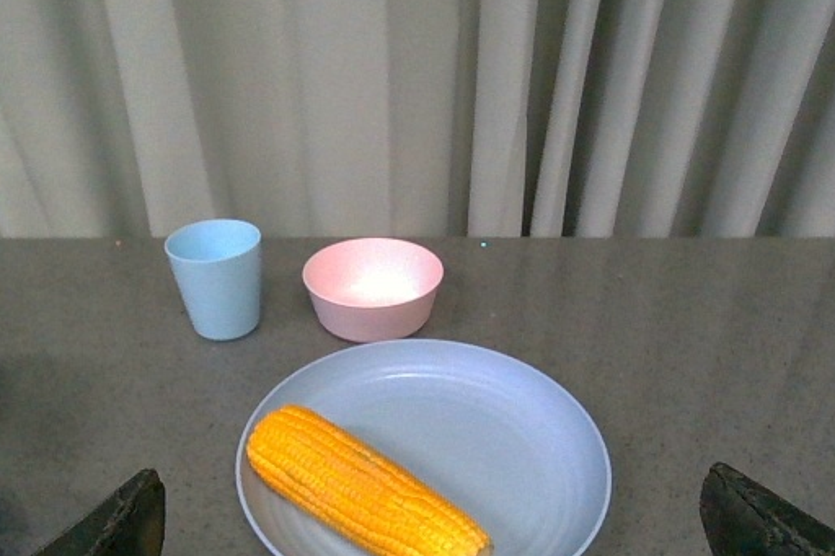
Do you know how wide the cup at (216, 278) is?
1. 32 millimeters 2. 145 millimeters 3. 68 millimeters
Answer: 3.
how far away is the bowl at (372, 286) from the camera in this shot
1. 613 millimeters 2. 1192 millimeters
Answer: 1.
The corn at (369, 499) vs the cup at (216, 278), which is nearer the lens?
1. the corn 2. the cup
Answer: 1.
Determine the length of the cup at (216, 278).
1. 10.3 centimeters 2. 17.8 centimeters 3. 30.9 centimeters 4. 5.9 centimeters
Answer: 1.
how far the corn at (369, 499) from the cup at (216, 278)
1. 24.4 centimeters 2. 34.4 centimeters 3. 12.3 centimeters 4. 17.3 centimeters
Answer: 1.
